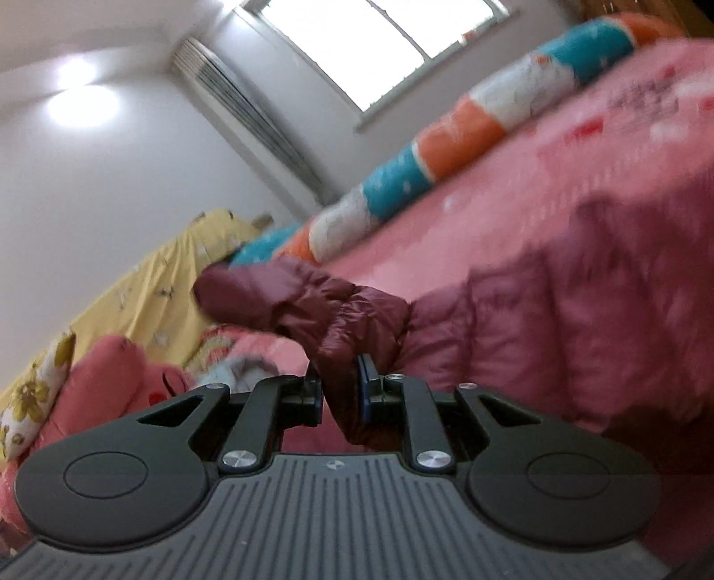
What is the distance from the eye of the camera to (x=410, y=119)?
2034 millimetres

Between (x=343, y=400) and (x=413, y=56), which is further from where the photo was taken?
(x=413, y=56)

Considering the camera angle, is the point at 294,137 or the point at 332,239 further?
the point at 294,137

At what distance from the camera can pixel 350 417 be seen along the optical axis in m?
0.125

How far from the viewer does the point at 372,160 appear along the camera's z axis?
226.7 cm

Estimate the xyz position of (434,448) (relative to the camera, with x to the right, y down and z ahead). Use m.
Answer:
(0.017, 0.031, 0.063)

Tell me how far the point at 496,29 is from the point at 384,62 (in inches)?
33.36

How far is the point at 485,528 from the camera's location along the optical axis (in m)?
0.040

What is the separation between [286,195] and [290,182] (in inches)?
4.52

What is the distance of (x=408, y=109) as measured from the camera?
200.1cm

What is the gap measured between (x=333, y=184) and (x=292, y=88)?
852 millimetres

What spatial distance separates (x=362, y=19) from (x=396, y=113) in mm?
824

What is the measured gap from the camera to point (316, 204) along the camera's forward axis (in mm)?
2451

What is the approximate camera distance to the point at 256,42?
196.6 centimetres

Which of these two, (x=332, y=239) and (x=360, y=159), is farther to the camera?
(x=360, y=159)

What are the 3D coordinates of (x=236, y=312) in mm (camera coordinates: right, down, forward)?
(-49, 6, 130)

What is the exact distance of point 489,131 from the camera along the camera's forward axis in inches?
24.76
